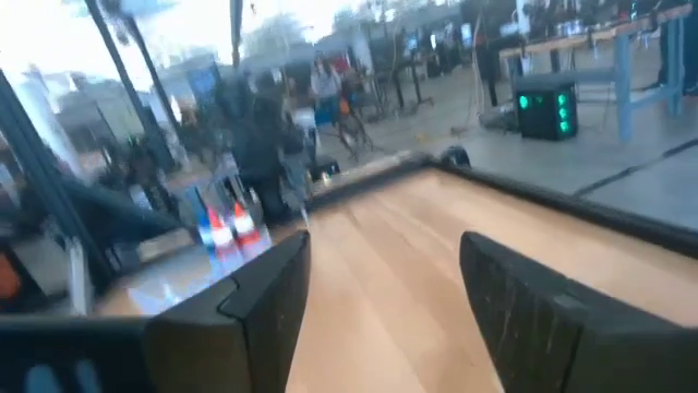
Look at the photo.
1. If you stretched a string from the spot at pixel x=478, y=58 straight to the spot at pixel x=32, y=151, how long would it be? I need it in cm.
452.4 centimeters.
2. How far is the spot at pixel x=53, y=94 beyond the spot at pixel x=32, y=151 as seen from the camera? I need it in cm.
245.9 centimeters.
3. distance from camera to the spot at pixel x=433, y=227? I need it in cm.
54.5 centimeters.
